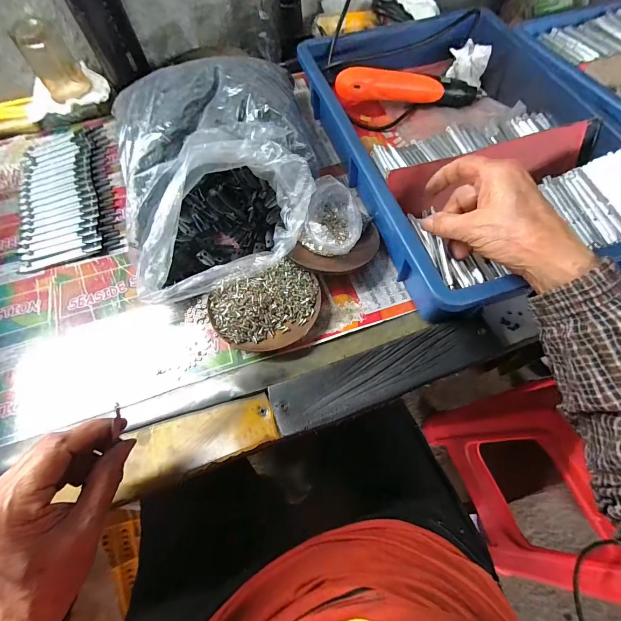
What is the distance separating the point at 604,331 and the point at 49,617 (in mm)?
384

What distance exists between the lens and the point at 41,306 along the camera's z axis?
0.350 meters

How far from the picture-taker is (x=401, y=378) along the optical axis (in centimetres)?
29.2

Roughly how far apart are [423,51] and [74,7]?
0.470m

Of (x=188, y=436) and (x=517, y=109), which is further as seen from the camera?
(x=517, y=109)

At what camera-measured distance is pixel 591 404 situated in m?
0.217

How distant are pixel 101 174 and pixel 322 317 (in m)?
0.365

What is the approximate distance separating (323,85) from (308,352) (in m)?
0.326

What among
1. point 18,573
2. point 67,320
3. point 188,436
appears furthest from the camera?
point 67,320

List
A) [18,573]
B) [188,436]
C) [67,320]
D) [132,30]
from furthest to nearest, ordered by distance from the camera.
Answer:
[132,30]
[67,320]
[188,436]
[18,573]

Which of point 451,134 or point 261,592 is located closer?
point 261,592

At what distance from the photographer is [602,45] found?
436mm

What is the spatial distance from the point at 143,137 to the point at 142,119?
0.092 feet

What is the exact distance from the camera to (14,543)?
0.167 m

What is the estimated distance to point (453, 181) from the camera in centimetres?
28.9

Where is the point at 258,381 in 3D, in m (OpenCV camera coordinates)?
(-0.051, 0.069, 0.301)

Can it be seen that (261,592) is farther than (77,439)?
Yes

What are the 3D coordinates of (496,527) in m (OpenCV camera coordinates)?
(0.402, 0.469, 0.653)

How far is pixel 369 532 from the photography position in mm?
330

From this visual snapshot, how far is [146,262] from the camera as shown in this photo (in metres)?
0.314

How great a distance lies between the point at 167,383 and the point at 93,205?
0.264 m

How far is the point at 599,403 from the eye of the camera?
0.698 feet

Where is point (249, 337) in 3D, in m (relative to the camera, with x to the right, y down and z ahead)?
(-0.061, 0.028, 0.312)
